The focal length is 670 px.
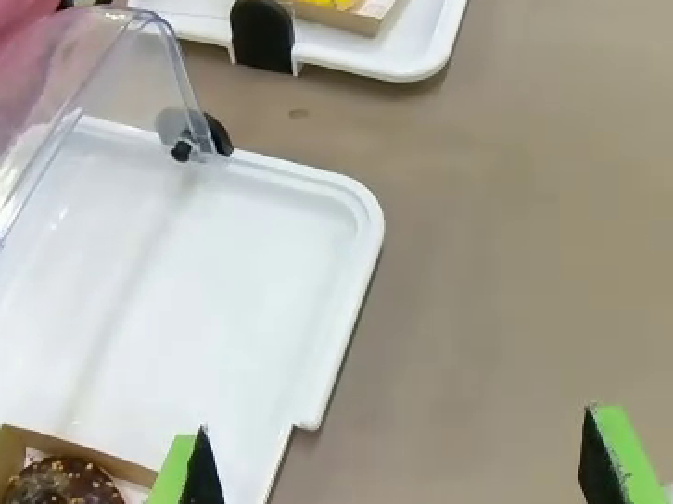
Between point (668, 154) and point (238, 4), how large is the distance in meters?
0.380

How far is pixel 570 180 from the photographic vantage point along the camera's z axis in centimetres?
50.4

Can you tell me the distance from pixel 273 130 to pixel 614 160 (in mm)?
281

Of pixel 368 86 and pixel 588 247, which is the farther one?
pixel 368 86

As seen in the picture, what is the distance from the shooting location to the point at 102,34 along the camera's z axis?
335 mm

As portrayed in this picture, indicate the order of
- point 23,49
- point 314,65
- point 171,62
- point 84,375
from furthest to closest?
point 314,65, point 84,375, point 171,62, point 23,49

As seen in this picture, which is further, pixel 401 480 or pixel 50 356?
pixel 50 356

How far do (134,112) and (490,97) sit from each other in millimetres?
291

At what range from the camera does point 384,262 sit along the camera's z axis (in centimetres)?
47.5

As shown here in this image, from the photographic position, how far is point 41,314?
0.456 m

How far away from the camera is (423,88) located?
1.815 ft

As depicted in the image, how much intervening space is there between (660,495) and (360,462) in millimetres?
323

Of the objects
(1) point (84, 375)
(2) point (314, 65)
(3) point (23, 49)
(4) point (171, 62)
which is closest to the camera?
(3) point (23, 49)

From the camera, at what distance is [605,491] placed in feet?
0.374

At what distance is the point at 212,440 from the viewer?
411mm

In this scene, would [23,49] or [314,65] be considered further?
[314,65]

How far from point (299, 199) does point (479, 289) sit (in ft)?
0.473

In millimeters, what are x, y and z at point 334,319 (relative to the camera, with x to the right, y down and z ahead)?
(-1, 43, 428)

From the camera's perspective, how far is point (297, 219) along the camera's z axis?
48.5cm

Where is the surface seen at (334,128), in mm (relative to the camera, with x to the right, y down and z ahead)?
(-2, -99, 534)

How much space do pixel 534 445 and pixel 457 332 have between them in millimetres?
93

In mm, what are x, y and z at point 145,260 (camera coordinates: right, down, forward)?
(-139, 7, 475)

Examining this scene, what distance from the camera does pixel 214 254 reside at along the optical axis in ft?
1.558
